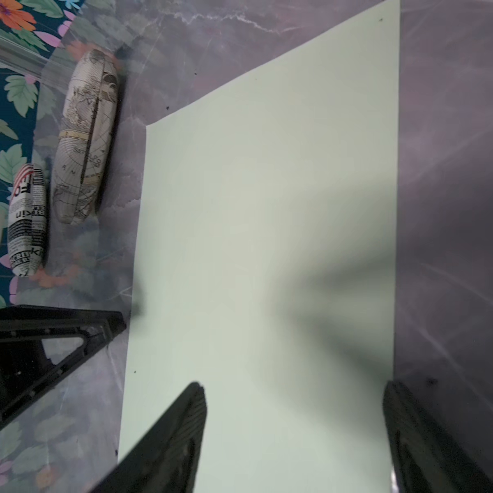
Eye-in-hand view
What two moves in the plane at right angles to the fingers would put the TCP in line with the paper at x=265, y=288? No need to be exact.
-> Left by 12 millimeters, up by 9 millimeters.
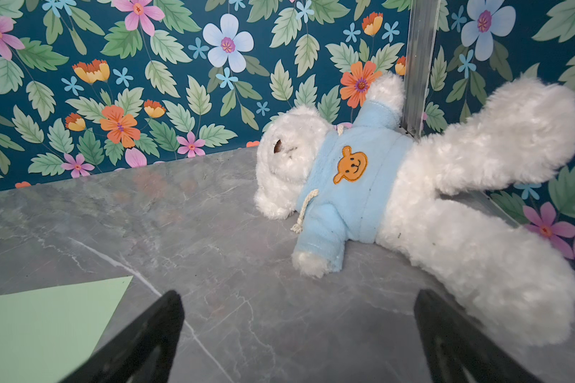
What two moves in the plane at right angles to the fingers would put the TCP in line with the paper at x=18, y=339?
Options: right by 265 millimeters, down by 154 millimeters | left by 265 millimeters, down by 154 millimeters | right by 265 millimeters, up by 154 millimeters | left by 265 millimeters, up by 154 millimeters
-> left by 265 millimeters, down by 154 millimeters
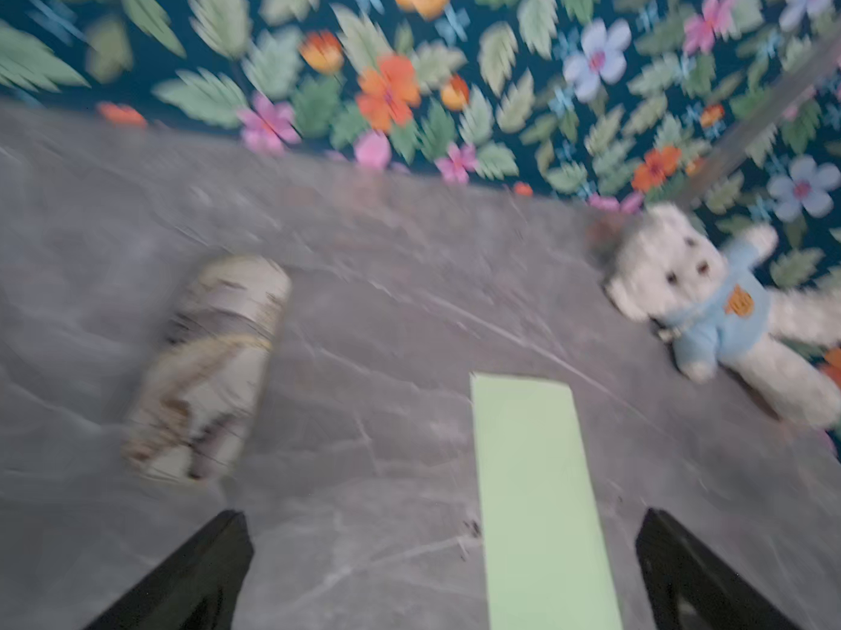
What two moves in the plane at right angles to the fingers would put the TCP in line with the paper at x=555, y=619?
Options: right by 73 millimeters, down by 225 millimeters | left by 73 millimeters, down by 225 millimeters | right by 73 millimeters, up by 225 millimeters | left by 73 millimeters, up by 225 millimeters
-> right by 73 millimeters, down by 225 millimeters
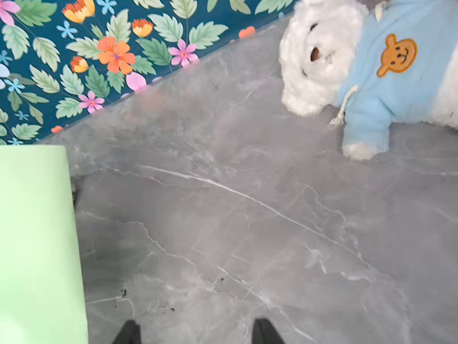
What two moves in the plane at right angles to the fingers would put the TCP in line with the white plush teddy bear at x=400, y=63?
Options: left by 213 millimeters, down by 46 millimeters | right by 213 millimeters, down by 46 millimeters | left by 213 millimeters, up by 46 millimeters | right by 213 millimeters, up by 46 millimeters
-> right by 213 millimeters, up by 46 millimeters
